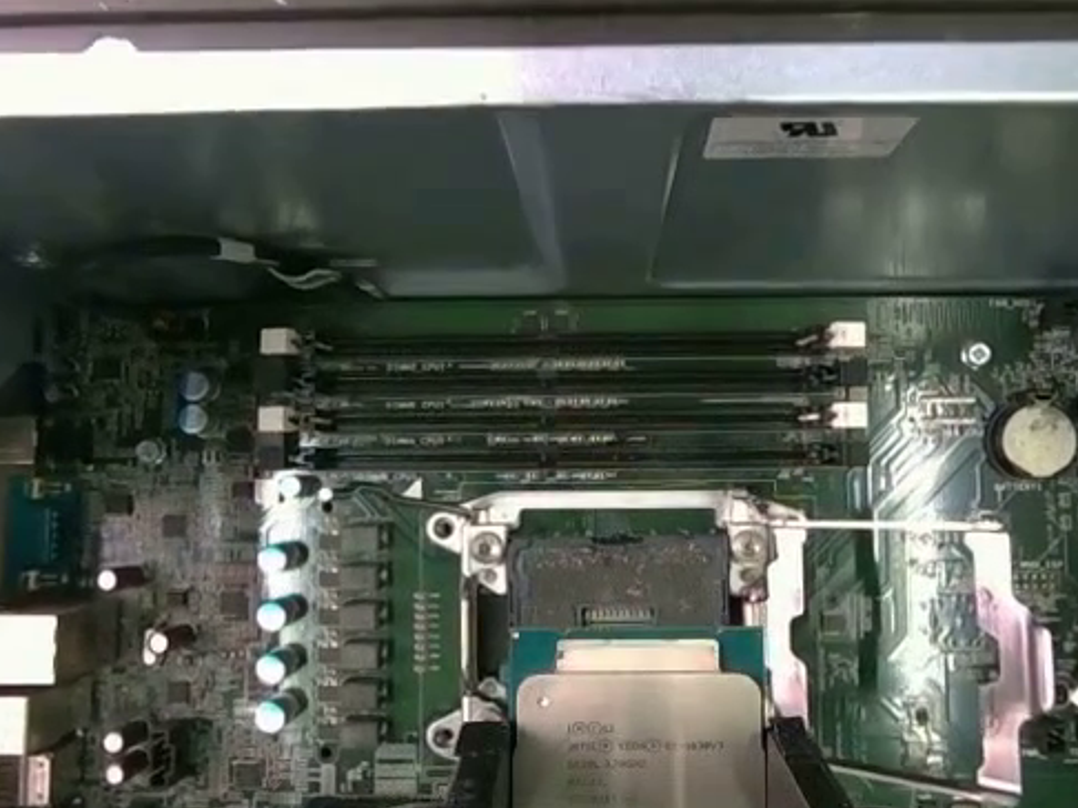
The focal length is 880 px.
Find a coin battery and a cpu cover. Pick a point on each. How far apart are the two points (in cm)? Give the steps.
Coin battery: pixel (1034, 438), depth: about 23.4 cm
Cpu cover: pixel (1014, 651), depth: about 18.9 cm
Offset in the image plane: about 5.2 cm
Depth offset = 23.4 - 18.9 = 4.5 cm
Total distance = sqrt(offset in the image plane^2 + depth offset^2) = sqrt(5.2^2 + 4.5^2) = 6.9 cm
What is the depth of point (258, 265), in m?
0.212
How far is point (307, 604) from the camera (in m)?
0.239
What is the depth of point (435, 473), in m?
0.241
